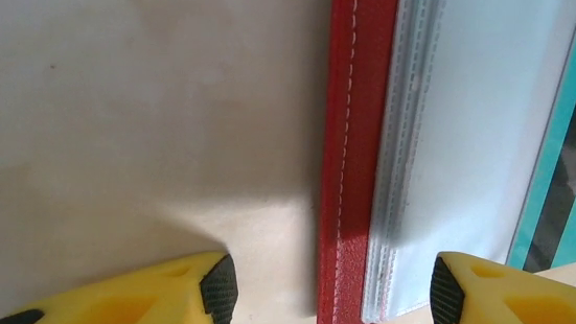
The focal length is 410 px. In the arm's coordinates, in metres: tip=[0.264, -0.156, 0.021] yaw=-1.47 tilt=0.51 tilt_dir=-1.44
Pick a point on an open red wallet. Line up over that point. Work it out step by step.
Open red wallet: pixel (355, 74)
Where the gripper would land: (328, 265)
Offset right in the image ≈ 0.006 m
Offset up in the image ≈ 0.046 m
Image right, in the arm's axes = (cos(yaw), sin(yaw)) = (cos(-1.47), sin(-1.47)) = (0.101, -0.995)
Image up, in the arm's axes = (-sin(yaw), cos(yaw)) = (0.995, 0.101)
Move = offset right × image right + offset up × image up = 0.006 × (0.101, -0.995) + 0.046 × (0.995, 0.101) = (0.046, -0.001) m
Target = tip + move = (0.264, -0.156) + (0.046, -0.001) = (0.310, -0.157) m
Length of the move = √(0.046² + (-0.001)²) = 0.046 m
Already lined up (within 0.02 m)? 0.046 ≥ 0.02, so no
